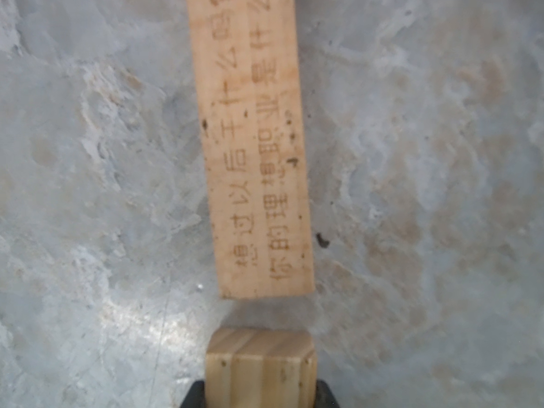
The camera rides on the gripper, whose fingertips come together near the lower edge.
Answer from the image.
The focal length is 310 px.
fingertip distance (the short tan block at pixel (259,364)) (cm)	2
